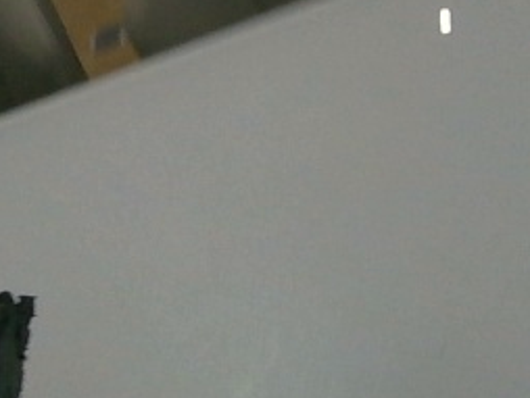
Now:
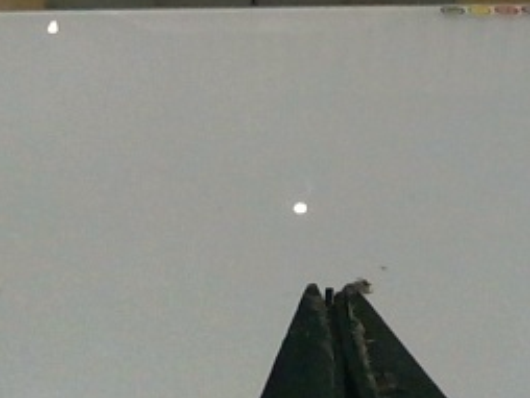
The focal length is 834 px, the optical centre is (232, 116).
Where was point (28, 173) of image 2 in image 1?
[190, 334]
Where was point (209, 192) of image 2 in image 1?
[408, 309]
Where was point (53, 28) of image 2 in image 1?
[150, 82]
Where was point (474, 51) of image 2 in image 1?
out of view
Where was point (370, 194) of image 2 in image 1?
out of view
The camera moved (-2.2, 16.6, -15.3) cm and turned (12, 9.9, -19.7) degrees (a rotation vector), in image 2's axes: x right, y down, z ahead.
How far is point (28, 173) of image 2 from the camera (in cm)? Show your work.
Match in image 1: (190, 334)
Lens distortion: small
Without the rotation = (190, 334) rotated by (-12, -9.9, 19.7) degrees = (-77, 485)
Disparity in y = 485 - 173 = 312 px
Pixels from centre = 485 - 116 = 369 px
Depth = (focal length * move down - pixels from centre * move ahead) / disparity = (834 * 16.6 - 369 * (-15.3)) / 312 = (13844.4 - (-5645.7)) / 312 = 19490.1 / 312 = 62.5 cm
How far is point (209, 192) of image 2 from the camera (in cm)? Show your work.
Match in image 1: (408, 309)
Lens distortion: small
Without the rotation = (408, 309) rotated by (-12, -9.9, 19.7) degrees = (161, 526)
Disparity in y = 526 - 192 = 334 px
Pixels from centre = 526 - 116 = 410 px
Depth = (focal length * move down - pixels from centre * move ahead) / disparity = (834 * 16.6 - 410 * (-15.3)) / 334 = (13844.4 - (-6273)) / 334 = 20117.4 / 334 = 60.2 cm
